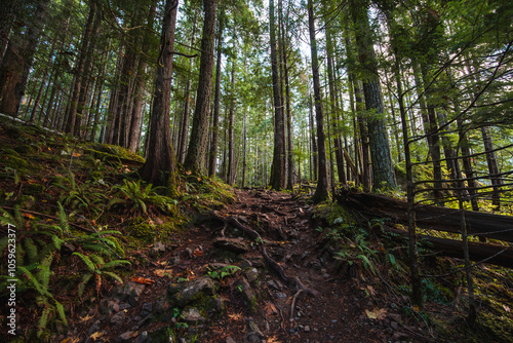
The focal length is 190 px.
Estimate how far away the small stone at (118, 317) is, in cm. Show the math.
Edge pixels: (111, 318), (125, 318)
True size ≈ 19.2 cm
Size in the image = 125 - 111 = 14 px
Distance = focal length × true size / size in the image = 190 × 19.2 / 14 = 260.6 cm
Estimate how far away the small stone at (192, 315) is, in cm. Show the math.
Edge pixels: (180, 316), (204, 318)
True size ≈ 32.1 cm
Size in the image = √((204 - 180)² + (318 - 316)²) = 24 px
Distance = focal length × true size / size in the image = 190 × 32.1 / 24 = 254.1 cm
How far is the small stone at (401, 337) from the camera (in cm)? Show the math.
Edge pixels: (392, 336), (408, 336)
True size ≈ 19.1 cm
Size in the image = 408 - 392 = 16 px
Distance = focal length × true size / size in the image = 190 × 19.1 / 16 = 226.8 cm
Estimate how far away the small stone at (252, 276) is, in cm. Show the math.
Edge pixels: (246, 278), (258, 272)
True size ≈ 23.4 cm
Size in the image = √((258 - 246)² + (278 - 272)²) = 13 px
Distance = focal length × true size / size in the image = 190 × 23.4 / 13 = 342.0 cm
